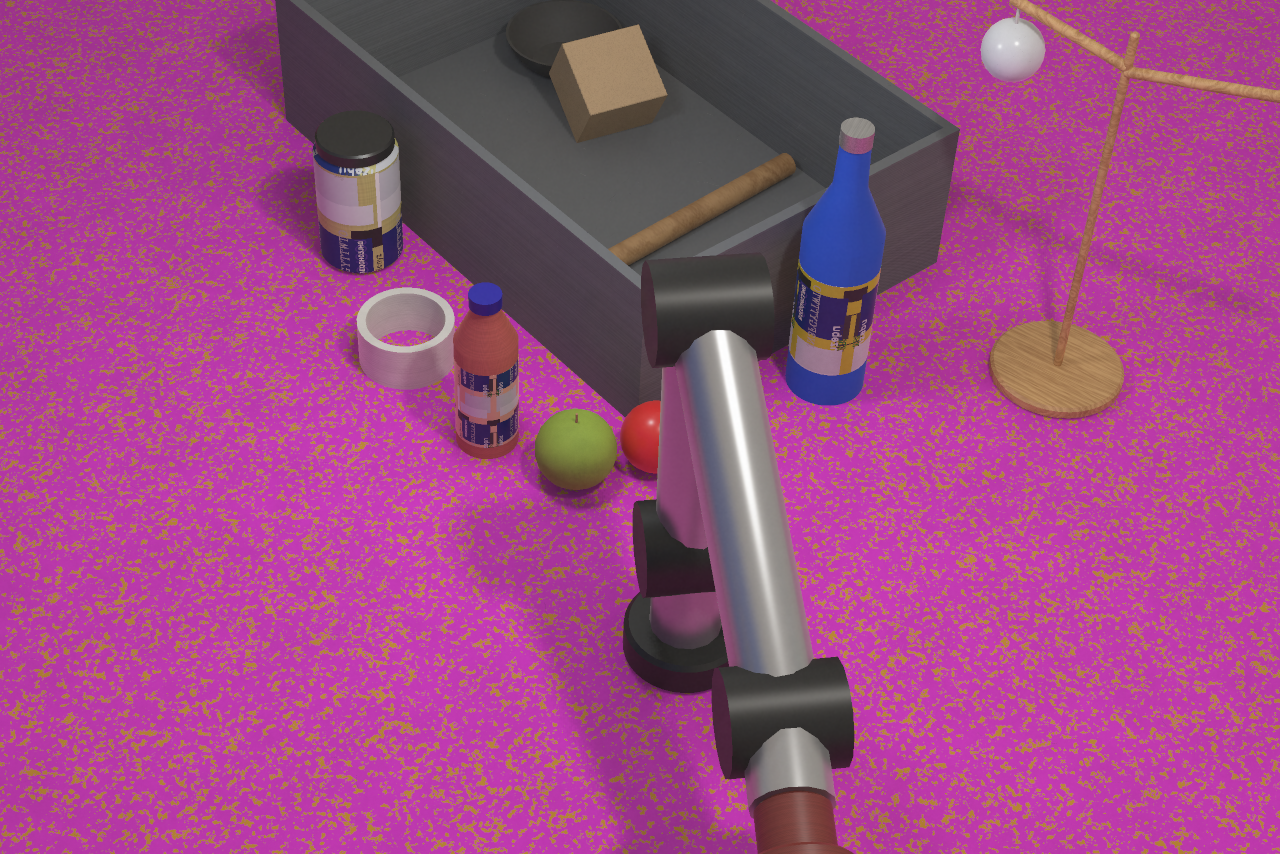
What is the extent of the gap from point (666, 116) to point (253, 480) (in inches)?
26.92

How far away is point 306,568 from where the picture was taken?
191.8 cm

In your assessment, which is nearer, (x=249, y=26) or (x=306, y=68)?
(x=306, y=68)

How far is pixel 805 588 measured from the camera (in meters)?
1.924

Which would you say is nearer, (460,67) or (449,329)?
(449,329)

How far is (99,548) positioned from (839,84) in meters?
0.873

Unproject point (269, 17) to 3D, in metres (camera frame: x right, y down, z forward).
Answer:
(-0.426, -0.471, 2.514)

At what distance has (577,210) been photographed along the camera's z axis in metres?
2.281

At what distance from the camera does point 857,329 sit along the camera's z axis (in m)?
2.029

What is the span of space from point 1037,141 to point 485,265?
0.657 metres

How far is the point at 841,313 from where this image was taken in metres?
2.007

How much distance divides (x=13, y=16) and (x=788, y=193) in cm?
91.9

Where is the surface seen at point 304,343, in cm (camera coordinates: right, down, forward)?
(-32.6, -8.1, 212.4)

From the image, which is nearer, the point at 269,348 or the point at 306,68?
the point at 269,348

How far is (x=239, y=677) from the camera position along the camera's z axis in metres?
1.829

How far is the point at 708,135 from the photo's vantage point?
2.381 m

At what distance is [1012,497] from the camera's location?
6.604ft

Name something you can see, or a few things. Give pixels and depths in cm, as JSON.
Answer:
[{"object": "box", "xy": [607, 83], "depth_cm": 231.1}]
